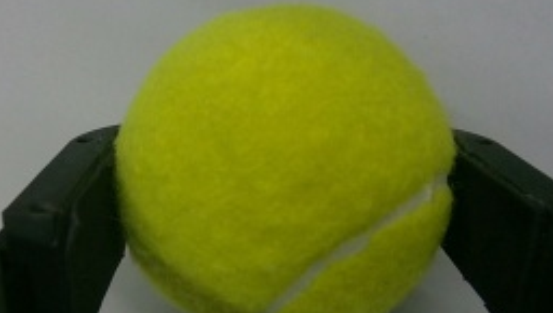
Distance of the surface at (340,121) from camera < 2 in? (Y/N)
N
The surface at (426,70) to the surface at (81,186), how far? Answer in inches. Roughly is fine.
4 in
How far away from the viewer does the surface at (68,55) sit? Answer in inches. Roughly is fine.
6 in
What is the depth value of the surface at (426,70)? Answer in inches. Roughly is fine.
6 in
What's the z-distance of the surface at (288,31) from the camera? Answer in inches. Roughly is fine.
3 in
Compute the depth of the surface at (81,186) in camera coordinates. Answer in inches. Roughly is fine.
3 in
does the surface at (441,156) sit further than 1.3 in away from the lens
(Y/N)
Y
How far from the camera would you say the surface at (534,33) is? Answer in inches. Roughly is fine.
6 in
